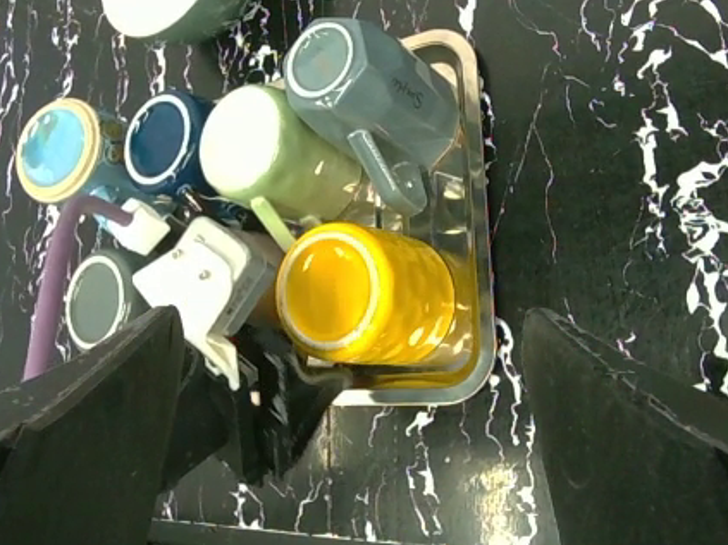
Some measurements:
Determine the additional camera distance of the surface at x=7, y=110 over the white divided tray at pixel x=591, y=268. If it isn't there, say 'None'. None
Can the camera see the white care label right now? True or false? False
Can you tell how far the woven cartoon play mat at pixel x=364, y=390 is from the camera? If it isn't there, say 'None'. None
